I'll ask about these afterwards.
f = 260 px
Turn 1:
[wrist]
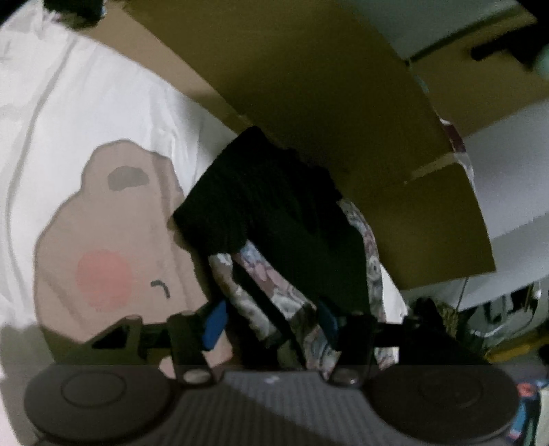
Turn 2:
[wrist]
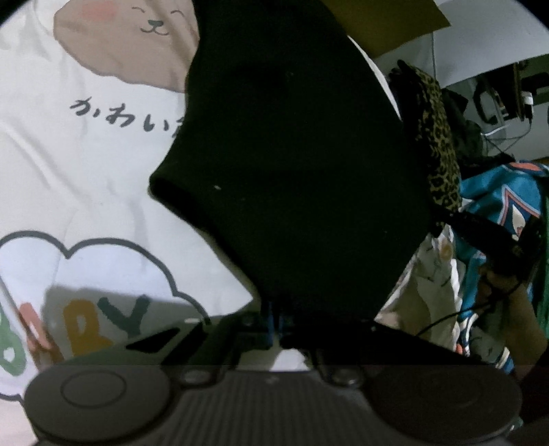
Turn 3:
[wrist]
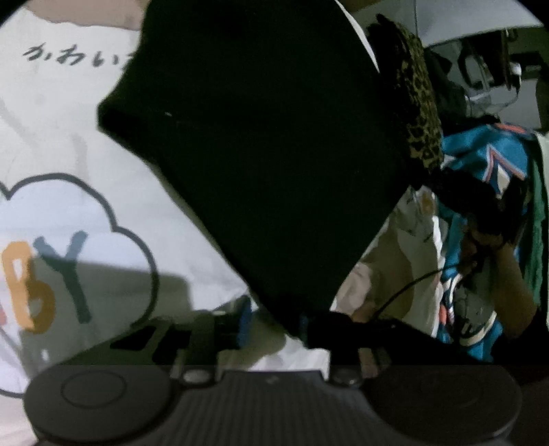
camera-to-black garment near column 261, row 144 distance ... 16.4 cm
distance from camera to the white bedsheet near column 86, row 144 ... 9.9 cm
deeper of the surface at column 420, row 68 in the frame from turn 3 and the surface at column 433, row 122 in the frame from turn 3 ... the surface at column 433, row 122 in the frame from turn 3
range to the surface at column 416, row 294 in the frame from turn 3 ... 34.7 cm
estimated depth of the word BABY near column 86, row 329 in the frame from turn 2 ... 9.9 cm
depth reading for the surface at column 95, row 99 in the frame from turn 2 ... 11.4 cm
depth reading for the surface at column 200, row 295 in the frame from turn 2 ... 14.4 cm
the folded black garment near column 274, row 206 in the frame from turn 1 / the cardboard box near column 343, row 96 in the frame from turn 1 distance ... 19.7 cm
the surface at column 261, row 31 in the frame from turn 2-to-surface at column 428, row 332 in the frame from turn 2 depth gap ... 13.1 cm
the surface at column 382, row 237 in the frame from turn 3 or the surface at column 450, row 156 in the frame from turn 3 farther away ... the surface at column 450, row 156 in the frame from turn 3
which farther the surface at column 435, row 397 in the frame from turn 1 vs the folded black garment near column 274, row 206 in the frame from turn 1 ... the folded black garment near column 274, row 206 in the frame from turn 1
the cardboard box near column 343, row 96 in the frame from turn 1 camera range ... 28.2 cm
